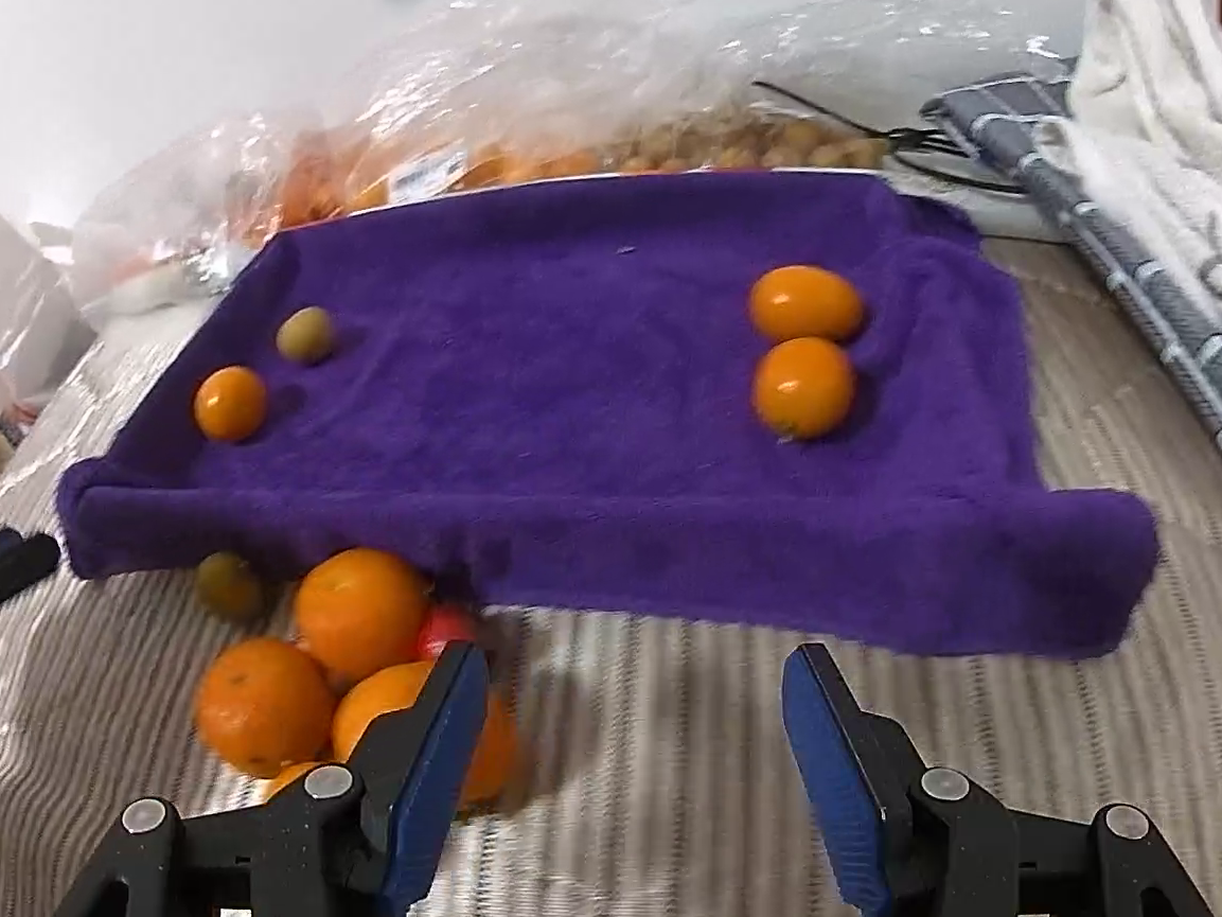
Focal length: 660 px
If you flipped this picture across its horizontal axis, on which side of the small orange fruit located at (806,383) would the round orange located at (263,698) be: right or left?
left
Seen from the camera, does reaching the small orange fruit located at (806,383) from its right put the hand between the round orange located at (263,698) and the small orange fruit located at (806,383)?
no
